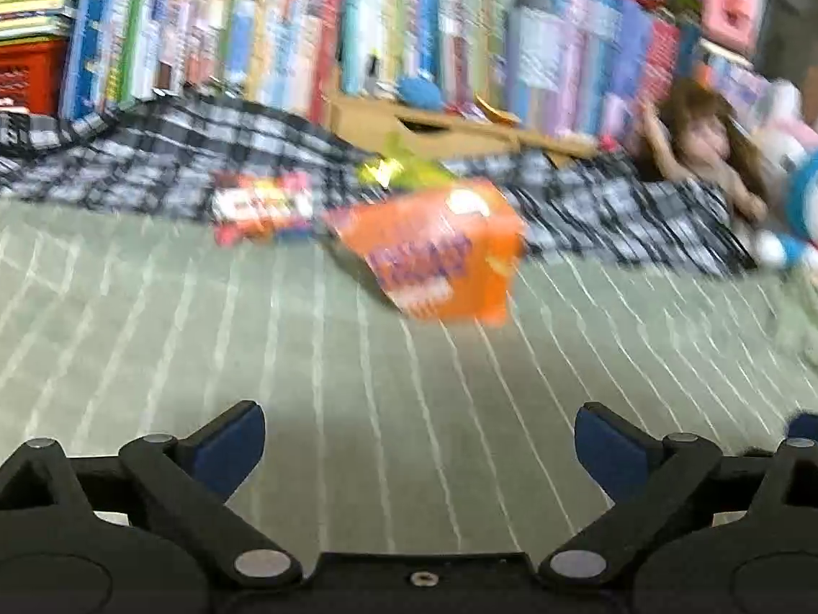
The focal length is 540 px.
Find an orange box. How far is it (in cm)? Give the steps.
Location: (441, 251)
Edges: (418, 191), (449, 320)
Apparent size = sqrt((449 - 418)^2 + (320 - 191)^2) = 133 px
True size: about 9.2 cm
Depth = focal length * true size / apparent size = 540 * 9.2 / 133 = 37.4 cm
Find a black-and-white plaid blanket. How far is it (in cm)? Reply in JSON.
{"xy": [153, 160], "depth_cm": 54.3}
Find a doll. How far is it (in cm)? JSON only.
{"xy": [688, 143], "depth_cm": 63.9}
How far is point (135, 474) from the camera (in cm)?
7.5
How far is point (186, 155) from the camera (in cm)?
59.3
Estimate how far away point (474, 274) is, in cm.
36.3
